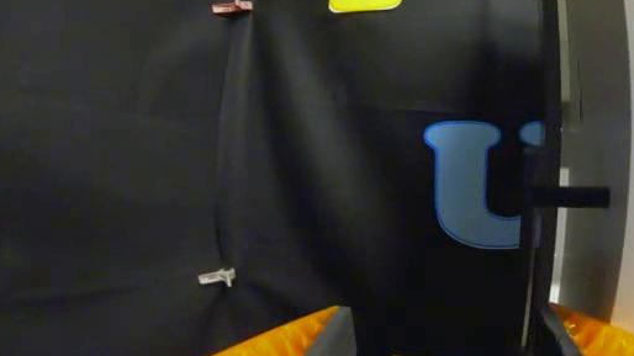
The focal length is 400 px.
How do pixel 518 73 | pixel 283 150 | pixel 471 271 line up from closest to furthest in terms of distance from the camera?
pixel 518 73, pixel 471 271, pixel 283 150

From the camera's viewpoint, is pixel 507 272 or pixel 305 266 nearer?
pixel 507 272

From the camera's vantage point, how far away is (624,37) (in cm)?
9.3

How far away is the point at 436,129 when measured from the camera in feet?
2.695

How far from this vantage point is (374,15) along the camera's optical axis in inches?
33.12

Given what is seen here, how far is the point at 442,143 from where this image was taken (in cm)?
82.0

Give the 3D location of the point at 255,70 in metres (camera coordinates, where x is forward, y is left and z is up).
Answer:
(0.922, 0.159, 0.284)

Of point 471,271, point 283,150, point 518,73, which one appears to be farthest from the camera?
point 283,150

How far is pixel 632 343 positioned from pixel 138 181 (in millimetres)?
792

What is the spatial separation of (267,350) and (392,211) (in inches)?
30.77

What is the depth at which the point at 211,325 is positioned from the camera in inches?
34.83

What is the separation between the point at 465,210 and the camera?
819 mm

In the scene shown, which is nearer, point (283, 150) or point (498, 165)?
point (498, 165)

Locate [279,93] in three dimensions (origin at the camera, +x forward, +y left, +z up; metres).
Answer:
(0.917, 0.095, 0.222)

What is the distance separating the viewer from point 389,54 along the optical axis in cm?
83.8

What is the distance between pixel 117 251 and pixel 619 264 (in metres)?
0.777

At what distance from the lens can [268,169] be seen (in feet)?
3.089

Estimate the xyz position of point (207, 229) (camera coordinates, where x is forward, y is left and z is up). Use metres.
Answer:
(0.899, 0.261, -0.139)

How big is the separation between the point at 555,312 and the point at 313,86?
2.746 feet

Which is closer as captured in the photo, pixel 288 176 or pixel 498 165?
pixel 498 165

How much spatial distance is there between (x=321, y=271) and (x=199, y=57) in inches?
24.92

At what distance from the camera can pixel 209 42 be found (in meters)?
0.851

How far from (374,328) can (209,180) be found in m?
0.569
